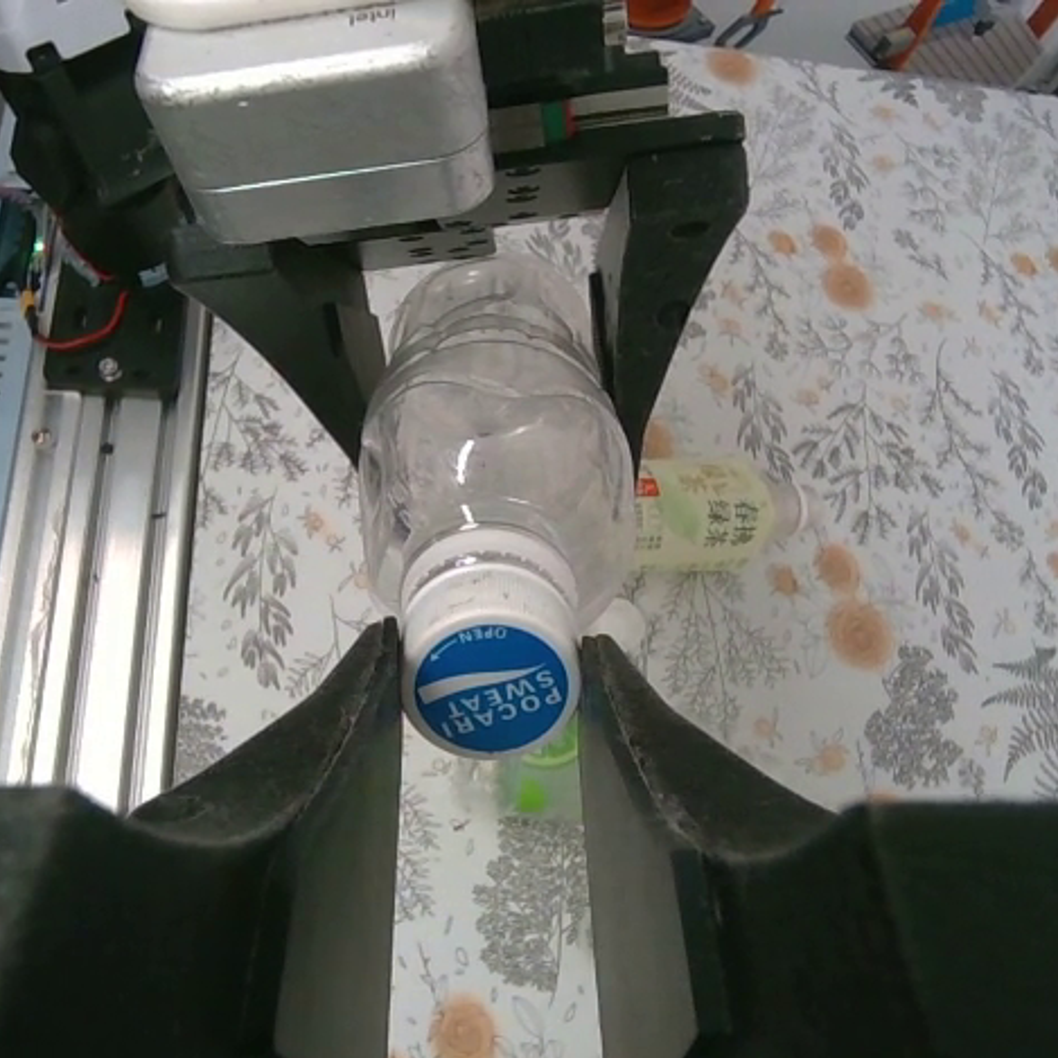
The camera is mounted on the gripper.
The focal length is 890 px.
Suppose a lens blur is added that grows stronger with distance from the camera. Which of the yellow-label bottle seen at column 707, row 513 or the white cap seen at column 490, row 621 would be more blurred? -> the yellow-label bottle
After exchanging the positions of the white cap seen at column 490, row 621 and the yellow-label bottle seen at column 707, row 513, would the camera see the yellow-label bottle seen at column 707, row 513 as the more distant of the two? -> no
If the white cap seen at column 490, row 621 were slid straight toward the yellow-label bottle seen at column 707, row 513, would it move left or right across the image? -> right
